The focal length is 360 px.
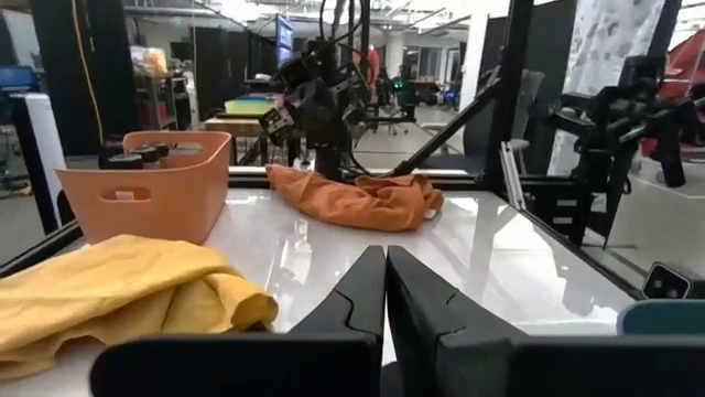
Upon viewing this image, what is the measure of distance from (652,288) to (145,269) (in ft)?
1.848

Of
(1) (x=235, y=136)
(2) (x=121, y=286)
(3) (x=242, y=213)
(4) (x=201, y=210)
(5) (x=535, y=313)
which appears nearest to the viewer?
(2) (x=121, y=286)

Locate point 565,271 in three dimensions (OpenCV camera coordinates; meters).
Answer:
(0.279, 0.093, 0.470)

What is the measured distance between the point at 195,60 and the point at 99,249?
5.044 metres

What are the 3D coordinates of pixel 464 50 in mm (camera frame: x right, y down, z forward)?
(1384, -1914, 4494)

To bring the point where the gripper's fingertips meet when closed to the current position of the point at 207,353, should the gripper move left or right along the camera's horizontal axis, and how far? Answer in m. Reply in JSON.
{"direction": "left", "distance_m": 0.024}

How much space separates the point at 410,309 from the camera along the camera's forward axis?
0.076 metres

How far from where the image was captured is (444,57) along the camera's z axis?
14.792 ft

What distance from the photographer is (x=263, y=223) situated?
592mm

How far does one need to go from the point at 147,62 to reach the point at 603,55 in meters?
4.547

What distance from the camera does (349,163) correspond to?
0.775m

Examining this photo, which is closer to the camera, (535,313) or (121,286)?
(121,286)

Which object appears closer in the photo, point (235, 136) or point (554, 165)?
point (235, 136)

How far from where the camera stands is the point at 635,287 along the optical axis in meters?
0.427

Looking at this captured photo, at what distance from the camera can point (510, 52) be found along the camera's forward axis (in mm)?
692

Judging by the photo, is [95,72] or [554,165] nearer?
[554,165]

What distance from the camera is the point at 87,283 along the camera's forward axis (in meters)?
0.340

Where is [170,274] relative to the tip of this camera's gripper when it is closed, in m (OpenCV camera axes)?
(-0.189, 0.051, 0.235)

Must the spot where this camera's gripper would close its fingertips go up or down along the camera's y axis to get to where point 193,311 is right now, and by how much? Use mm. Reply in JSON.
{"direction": "down", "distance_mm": 87}

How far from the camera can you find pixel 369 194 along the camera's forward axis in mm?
650

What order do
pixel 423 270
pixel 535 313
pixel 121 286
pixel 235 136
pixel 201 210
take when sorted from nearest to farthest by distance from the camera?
pixel 423 270, pixel 121 286, pixel 535 313, pixel 201 210, pixel 235 136

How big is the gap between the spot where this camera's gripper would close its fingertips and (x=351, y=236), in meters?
0.444

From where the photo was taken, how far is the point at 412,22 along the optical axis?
4355 mm

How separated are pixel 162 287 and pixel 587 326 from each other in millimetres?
428

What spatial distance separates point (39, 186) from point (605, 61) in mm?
3677

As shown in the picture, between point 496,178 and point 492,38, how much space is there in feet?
11.966

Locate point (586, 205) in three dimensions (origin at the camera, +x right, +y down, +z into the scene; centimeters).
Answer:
(53.4, 0.9, 81.7)
